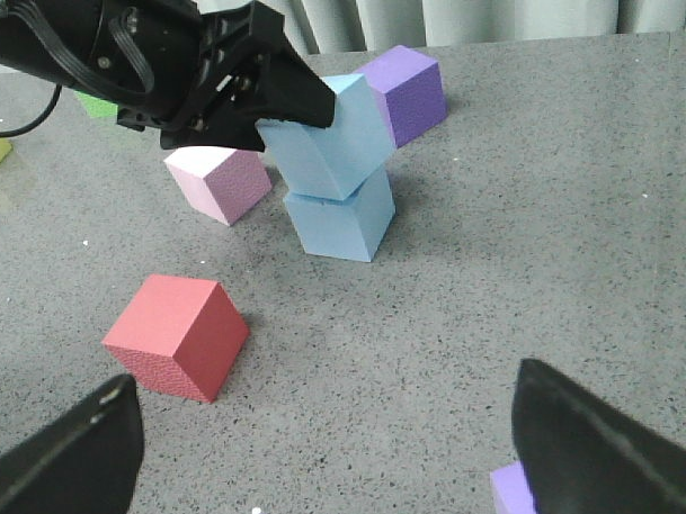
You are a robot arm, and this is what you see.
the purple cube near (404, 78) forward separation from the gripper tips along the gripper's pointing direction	0.415 m
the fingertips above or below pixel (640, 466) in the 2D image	above
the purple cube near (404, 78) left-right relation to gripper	right
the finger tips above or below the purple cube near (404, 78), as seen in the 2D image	below
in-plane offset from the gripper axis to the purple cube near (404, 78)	right by 0.066 m / up by 0.047 m
